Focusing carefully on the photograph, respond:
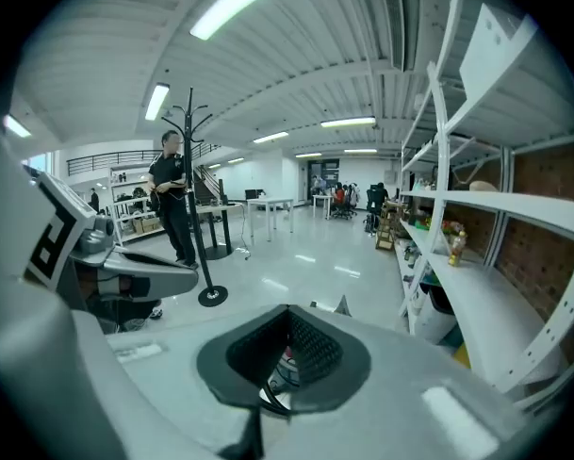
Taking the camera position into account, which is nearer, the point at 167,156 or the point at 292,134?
the point at 167,156

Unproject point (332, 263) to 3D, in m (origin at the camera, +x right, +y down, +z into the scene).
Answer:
(0.580, 0.429, 1.751)

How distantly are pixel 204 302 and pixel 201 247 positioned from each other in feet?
1.65

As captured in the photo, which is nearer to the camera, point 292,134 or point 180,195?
point 180,195

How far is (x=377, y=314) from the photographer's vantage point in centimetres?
92.2

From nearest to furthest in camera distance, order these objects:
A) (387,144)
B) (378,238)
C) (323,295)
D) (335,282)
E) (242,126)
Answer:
1. (323,295)
2. (335,282)
3. (378,238)
4. (242,126)
5. (387,144)

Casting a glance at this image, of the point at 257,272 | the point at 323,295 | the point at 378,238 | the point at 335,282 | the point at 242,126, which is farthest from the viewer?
the point at 242,126

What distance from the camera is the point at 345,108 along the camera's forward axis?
8.000 ft

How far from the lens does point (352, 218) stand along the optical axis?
446.9 cm

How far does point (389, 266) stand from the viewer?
5.227ft

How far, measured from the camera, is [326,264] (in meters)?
1.74

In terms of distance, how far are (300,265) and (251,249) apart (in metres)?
0.87

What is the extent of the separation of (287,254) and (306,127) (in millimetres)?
3667

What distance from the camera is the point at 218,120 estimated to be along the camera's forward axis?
9.068 feet

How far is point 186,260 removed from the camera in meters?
1.51

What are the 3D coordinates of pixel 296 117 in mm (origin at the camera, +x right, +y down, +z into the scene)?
(210, -2770, 2997)

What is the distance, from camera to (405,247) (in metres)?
1.61

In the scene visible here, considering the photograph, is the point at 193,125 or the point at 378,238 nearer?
the point at 378,238

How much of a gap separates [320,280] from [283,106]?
3378mm

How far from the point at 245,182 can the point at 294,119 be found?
3315 millimetres

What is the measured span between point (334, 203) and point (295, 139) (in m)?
2.59

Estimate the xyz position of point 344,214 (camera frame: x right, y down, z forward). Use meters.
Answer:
(1.908, -0.525, 4.530)

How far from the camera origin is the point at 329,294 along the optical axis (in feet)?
3.96
